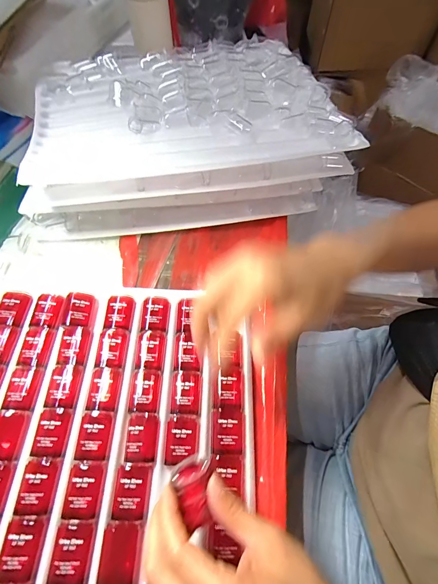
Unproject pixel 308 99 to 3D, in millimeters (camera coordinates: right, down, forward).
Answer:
(124, -266, 416)

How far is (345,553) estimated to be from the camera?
31.8 cm

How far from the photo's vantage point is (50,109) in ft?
1.329

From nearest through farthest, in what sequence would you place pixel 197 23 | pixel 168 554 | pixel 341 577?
1. pixel 168 554
2. pixel 341 577
3. pixel 197 23

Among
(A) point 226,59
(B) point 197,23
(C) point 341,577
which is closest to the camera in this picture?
(C) point 341,577

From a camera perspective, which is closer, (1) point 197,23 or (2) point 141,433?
(2) point 141,433

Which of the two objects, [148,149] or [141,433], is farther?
[148,149]

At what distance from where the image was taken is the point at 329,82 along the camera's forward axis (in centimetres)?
116.4

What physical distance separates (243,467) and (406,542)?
6.16 inches

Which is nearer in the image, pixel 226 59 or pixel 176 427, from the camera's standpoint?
pixel 176 427

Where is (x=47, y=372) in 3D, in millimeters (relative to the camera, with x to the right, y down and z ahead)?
(-179, 84, 314)

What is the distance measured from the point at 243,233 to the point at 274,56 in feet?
0.899

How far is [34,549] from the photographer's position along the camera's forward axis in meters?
0.245

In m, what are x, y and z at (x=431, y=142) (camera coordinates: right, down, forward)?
(0.621, -0.438, 0.882)

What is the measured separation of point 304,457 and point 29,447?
1.018 ft

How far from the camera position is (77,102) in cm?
41.3

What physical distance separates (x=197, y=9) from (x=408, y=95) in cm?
71.4

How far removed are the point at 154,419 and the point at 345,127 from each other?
1.333ft

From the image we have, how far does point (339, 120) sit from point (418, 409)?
13.83 inches

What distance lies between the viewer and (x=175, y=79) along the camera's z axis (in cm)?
41.5

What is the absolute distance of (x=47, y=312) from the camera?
1.120 feet

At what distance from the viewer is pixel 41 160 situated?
1.065 feet

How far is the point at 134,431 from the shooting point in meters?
0.283
